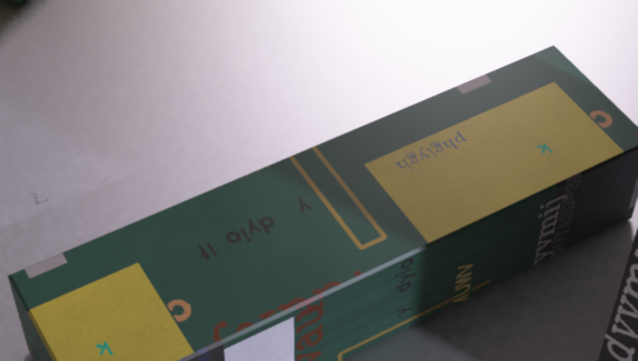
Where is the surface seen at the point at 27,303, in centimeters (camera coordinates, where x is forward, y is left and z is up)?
(32.9, 7.3, -3.1)

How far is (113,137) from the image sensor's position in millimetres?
415

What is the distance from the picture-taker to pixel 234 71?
1.428 ft

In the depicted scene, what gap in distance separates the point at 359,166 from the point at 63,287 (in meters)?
0.087

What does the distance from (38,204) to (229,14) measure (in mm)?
102

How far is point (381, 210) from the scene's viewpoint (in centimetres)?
35.0

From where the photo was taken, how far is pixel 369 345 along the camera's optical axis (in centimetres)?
36.1

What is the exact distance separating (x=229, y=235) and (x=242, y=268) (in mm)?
12

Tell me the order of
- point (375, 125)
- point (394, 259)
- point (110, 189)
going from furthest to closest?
point (110, 189) → point (375, 125) → point (394, 259)

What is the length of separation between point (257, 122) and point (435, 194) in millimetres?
86

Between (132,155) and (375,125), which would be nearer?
(375,125)

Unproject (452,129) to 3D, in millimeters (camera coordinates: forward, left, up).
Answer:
(370, -38, 14)

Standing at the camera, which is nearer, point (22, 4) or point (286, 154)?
point (286, 154)

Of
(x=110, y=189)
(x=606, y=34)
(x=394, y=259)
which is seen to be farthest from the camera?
(x=606, y=34)

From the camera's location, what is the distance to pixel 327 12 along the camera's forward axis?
1.493 ft

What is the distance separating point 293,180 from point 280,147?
57mm

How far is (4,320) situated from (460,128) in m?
0.139

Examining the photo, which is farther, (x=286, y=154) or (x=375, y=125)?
(x=286, y=154)

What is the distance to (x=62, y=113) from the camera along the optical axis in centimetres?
42.2

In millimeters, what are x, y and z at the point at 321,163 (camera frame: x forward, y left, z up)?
(361, -1, 5)

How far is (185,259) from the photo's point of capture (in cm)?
33.8

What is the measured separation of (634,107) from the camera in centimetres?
42.6

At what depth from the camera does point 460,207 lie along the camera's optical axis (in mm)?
351
